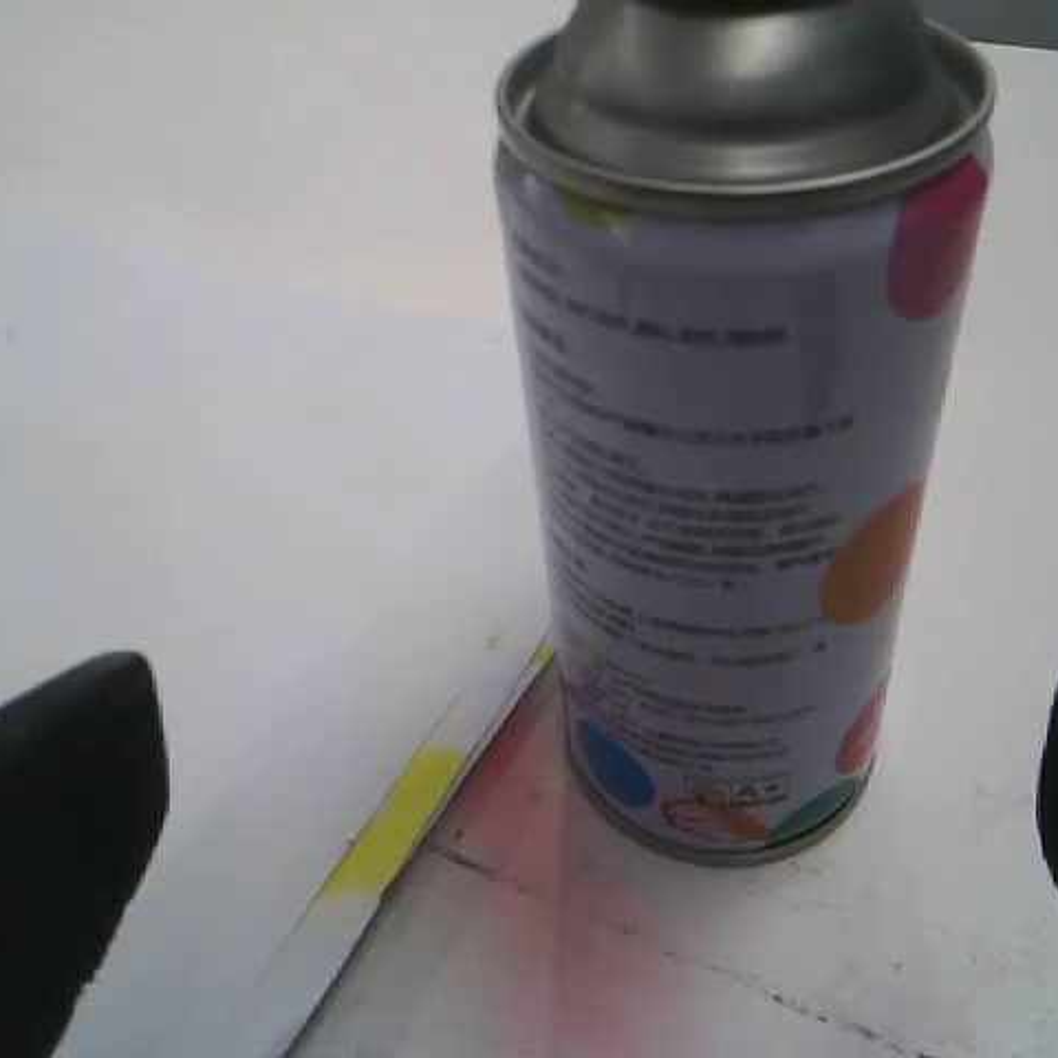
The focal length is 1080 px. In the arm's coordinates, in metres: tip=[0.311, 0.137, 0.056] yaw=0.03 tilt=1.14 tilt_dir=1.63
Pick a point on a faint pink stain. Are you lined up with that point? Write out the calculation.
Faint pink stain: pixel (611, 929)
Spot straight below the gripper: (619, 1035)
Gap right in the picture ≈ 0.000 m
Gap up in the picture ≈ 0.017 m
Picture right, in the arm's axes = (cos(yaw), sin(yaw)) = (cos(0.03), sin(0.03)) = (1.000, 0.030)
Picture up, in the arm's axes = (-sin(yaw), cos(yaw)) = (-0.030, 1.000)
Move = gap right · picture right + gap up · picture up = 0.000 · (1.000, 0.030) + 0.017 · (-0.030, 1.000) = (-0.001, 0.017) m
New position = tip + move = (0.311, 0.137) + (-0.001, 0.017) = (0.310, 0.154) m
Distance to move = √((-0.001)² + 0.017²) = 0.017 m
Lined up (within 0.02 m)? 0.017 < 0.02, so yes
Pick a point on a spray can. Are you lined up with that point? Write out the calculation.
Spray can: pixel (732, 422)
Spot straight below the gripper: (619, 1035)
Gap right in the picture ≈ 0.017 m
Gap up in the picture ≈ 0.033 m
Picture right, in the arm's axes = (cos(yaw), sin(yaw)) = (cos(0.03), sin(0.03)) = (1.000, 0.030)
Picture up, in the arm's axes = (-sin(yaw), cos(yaw)) = (-0.030, 1.000)
Move = gap right · picture right + gap up · picture up = 0.017 · (1.000, 0.030) + 0.033 · (-0.030, 1.000) = (0.016, 0.034) m
New position = tip + move = (0.311, 0.137) + (0.016, 0.034) = (0.327, 0.171) m
Distance to move = √(0.016² + 0.034²) = 0.038 m
Lined up (within 0.02 m)? 0.038 ≥ 0.02, so no
